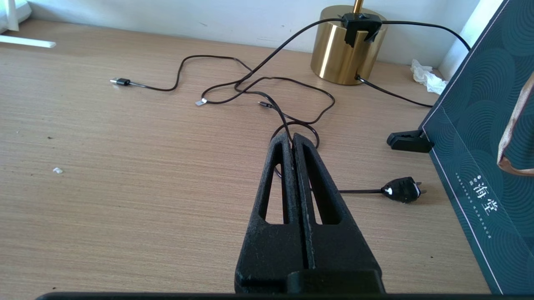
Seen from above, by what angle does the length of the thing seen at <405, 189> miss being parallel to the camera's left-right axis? around 9°
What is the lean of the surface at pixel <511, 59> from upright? around 3°
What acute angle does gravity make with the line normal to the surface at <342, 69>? around 90°
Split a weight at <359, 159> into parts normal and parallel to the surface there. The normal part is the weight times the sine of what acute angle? around 90°
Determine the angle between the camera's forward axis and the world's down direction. around 43°
